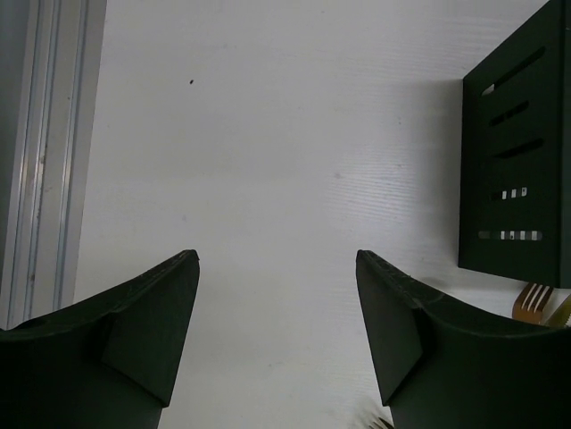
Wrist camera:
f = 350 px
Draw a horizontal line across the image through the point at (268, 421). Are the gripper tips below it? no
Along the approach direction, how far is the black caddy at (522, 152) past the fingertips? 0.113 m
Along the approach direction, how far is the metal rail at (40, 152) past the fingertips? 0.206 m
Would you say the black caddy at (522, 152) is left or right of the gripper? right
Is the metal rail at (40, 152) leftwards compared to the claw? yes
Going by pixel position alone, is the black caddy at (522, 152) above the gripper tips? yes
